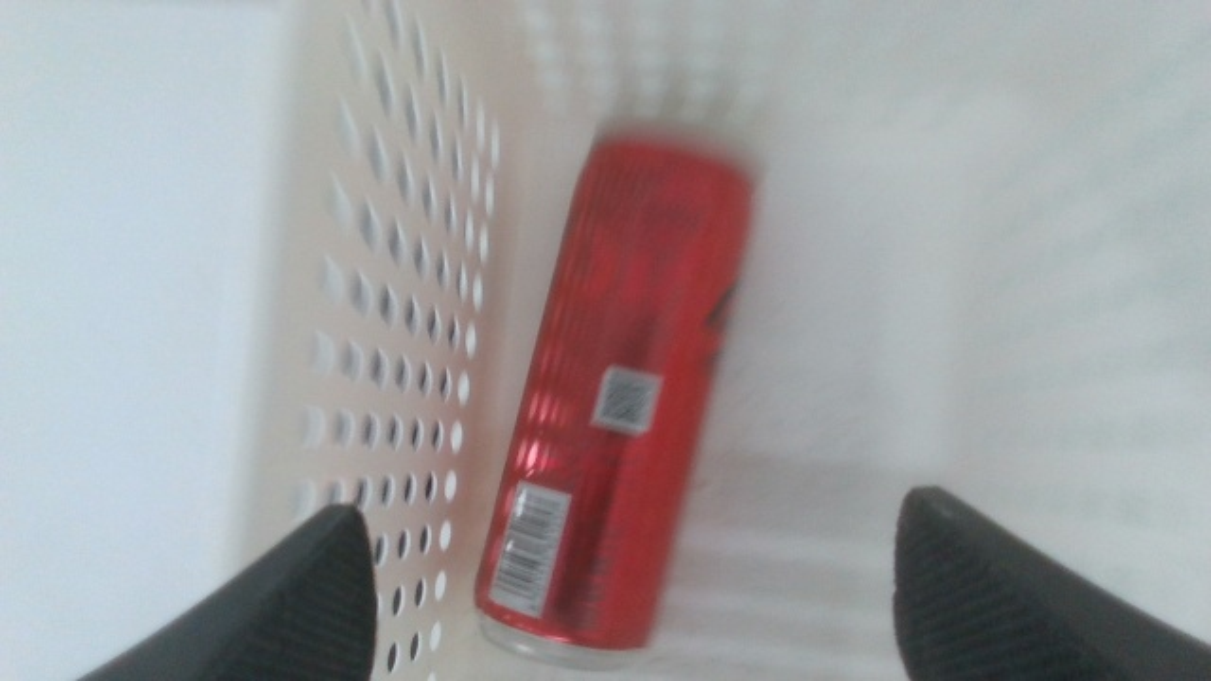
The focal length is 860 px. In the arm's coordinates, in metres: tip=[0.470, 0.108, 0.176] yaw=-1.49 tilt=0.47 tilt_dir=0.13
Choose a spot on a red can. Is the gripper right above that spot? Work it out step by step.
Red can: at (608, 428)
Spot straight below the gripper: (636, 500)
Offset right in the picture ≈ -0.007 m
Offset up in the picture ≈ 0.019 m
Picture right, in the arm's axes = (cos(yaw), sin(yaw)) = (cos(-1.49), sin(-1.49)) = (0.081, -0.997)
Picture up, in the arm's axes = (-sin(yaw), cos(yaw)) = (0.997, 0.081)
Move = offset right × picture right + offset up × picture up = -0.007 × (0.081, -0.997) + 0.019 × (0.997, 0.081) = (0.018, 0.009) m
Goal = tip + move = (0.470, 0.108) + (0.018, 0.009) = (0.488, 0.117) m
Length of the move = √(0.018² + 0.009²) = 0.02012 m
Lined up (within 0.02 m)? 0.02012 ≥ 0.02, so no
